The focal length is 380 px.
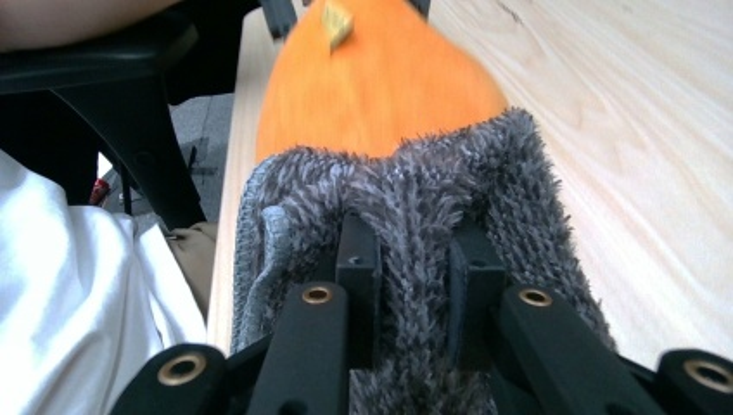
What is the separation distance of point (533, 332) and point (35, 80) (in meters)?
0.463

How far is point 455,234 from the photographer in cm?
8.1

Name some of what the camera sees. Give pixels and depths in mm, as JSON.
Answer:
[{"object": "orange fruit", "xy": [381, 78], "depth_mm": 111}, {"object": "cloth", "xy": [407, 182], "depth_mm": 83}]

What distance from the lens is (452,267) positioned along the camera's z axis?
78 mm

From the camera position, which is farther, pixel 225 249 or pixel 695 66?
pixel 695 66

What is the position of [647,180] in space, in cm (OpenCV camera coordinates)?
(15.1, -1.4, 20.1)

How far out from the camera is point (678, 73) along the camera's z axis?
0.819 feet

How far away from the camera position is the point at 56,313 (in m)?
0.237

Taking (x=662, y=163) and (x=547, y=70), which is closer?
(x=662, y=163)

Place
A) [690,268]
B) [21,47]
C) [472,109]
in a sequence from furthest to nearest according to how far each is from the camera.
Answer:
[21,47]
[690,268]
[472,109]

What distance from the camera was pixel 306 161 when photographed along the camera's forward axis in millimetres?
92

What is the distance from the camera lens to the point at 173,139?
448 millimetres

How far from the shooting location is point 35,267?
25.8cm

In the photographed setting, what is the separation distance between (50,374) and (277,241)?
216 mm

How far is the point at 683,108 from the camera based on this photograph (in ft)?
0.752

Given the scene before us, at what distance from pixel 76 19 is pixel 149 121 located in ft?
0.401

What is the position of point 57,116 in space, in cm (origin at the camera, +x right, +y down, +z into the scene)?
(-81.9, -24.1, 99.0)

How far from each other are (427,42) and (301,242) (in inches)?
3.34
